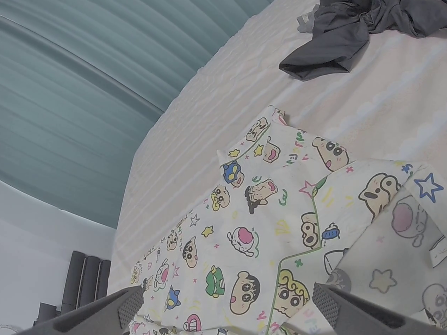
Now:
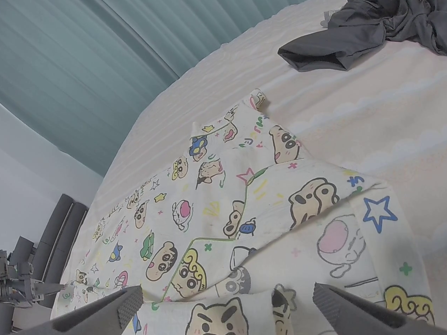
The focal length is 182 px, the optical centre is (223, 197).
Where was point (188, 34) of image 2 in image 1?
[162, 68]
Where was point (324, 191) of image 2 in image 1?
[388, 183]
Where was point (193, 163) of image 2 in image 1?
[235, 190]
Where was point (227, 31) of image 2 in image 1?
[197, 57]
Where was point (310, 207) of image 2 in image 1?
[382, 199]
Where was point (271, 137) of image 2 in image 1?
[316, 148]
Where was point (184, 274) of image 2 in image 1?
[284, 295]
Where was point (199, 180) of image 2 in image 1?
[254, 204]
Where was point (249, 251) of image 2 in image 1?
[343, 252]
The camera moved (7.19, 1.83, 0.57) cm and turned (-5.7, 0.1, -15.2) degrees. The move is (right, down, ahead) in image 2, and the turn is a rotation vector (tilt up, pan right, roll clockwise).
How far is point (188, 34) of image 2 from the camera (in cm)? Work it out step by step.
In image 1: (162, 68)
Lens distortion: too large to triangulate
Depth ~ 99.6 cm
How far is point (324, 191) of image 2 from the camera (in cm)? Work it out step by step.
In image 1: (388, 183)
Lens distortion: too large to triangulate
Depth ~ 12.0 cm
